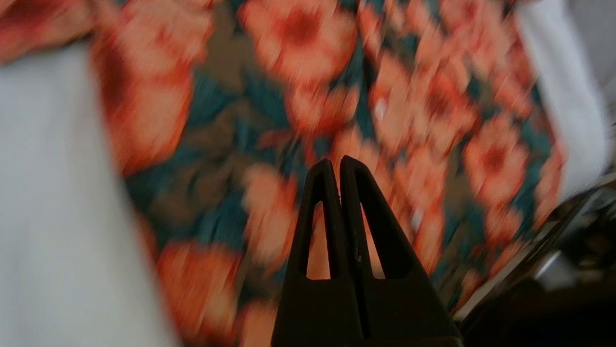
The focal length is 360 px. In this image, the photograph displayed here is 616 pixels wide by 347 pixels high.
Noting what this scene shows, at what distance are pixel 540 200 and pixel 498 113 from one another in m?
0.127

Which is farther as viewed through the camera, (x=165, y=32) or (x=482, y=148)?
(x=482, y=148)

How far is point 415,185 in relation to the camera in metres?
0.349

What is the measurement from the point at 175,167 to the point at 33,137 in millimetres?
86

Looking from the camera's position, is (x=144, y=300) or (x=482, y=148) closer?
(x=144, y=300)

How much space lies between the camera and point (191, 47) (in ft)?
0.879

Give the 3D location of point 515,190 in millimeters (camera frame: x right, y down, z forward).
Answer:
(243, 20, 424)

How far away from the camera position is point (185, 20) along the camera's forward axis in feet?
0.885

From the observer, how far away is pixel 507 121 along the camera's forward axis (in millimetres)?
425

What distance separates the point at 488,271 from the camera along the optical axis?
40.4 centimetres

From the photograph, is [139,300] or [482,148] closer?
[139,300]

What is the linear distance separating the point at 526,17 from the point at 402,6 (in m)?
0.221

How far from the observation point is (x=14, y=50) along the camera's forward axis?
0.746 feet

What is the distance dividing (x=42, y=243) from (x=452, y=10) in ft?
1.417

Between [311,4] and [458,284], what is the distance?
308 millimetres

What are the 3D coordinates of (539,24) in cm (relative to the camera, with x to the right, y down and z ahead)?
(30.9, -19.9, 49.0)

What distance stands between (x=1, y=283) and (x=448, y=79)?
1.329 feet

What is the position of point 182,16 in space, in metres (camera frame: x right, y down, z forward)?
(-0.092, -0.115, 0.269)

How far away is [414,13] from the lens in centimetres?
37.9

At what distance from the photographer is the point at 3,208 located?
0.683 feet

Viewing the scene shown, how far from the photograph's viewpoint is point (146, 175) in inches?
9.41
